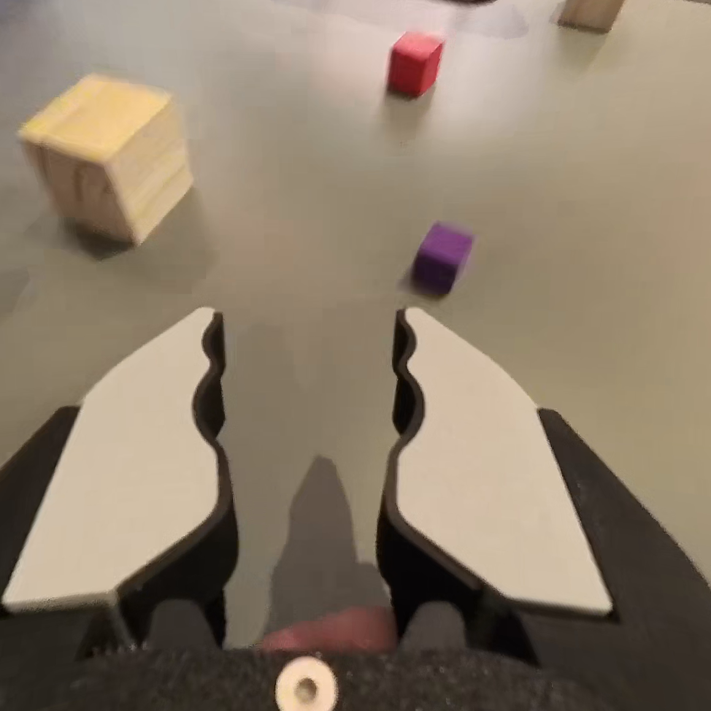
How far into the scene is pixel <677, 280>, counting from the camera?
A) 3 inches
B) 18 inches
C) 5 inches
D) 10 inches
D
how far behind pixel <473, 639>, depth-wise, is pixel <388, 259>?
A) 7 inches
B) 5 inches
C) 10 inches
A
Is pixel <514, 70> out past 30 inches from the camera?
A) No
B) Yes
A
